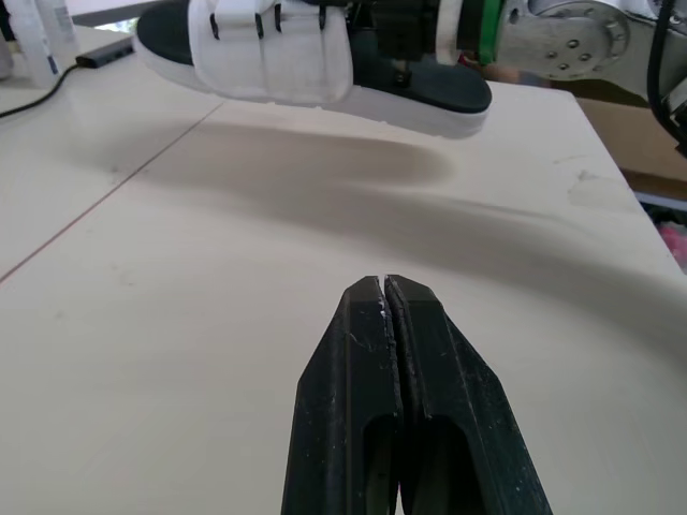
depth of point column 320, row 412
Measure in centimeters. A rough figure will do. Just the number.
6

In this photo, does point column 575, row 42 lie less than 15 cm from the point the shot was taken from? Answer yes or no.
No.

What's the range from the camera to point column 157, row 187 in centimeters? A rough figure will do. Just the number.
29

Can you tell how far point column 406, row 94 is from the camera in centimeters? A rough figure will do. Just the number.
28

